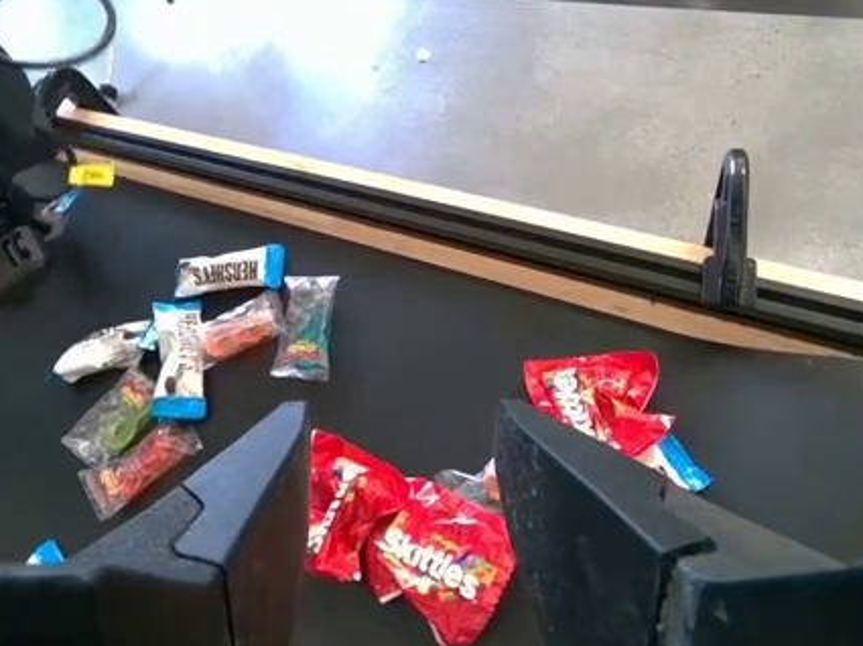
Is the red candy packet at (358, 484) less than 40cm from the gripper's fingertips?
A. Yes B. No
A. Yes
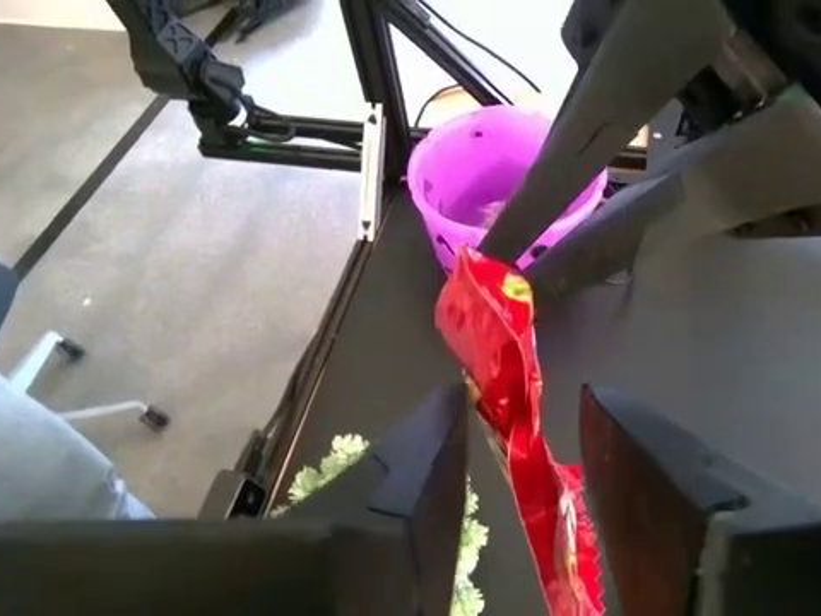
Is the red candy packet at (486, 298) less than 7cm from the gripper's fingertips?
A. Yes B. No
A. Yes
